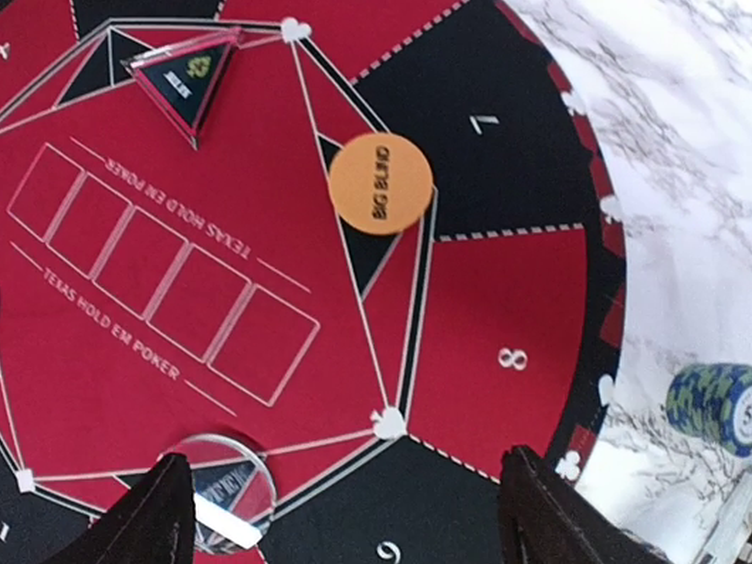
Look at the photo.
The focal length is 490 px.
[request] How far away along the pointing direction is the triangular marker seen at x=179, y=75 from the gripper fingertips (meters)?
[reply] Approx. 0.189 m.
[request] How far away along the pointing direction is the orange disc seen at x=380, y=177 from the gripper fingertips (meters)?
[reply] Approx. 0.154 m.
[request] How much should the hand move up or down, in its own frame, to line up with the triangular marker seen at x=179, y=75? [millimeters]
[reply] Move 57 mm up.
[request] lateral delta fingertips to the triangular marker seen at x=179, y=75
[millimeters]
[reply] Should be 86 mm to the left.
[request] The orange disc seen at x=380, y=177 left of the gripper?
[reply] no
